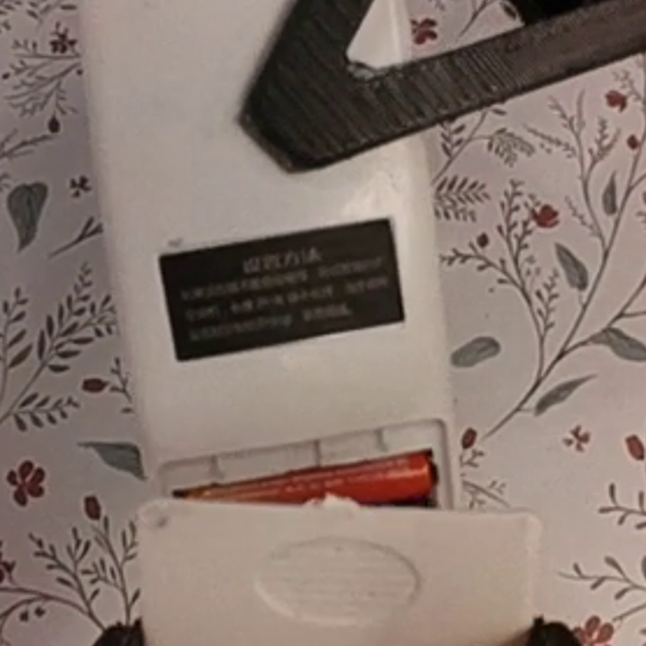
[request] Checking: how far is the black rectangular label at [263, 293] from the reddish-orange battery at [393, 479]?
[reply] 3.8 centimeters.
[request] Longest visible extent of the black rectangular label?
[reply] 3.6 centimeters.
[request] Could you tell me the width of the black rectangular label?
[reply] 1.6 centimeters.
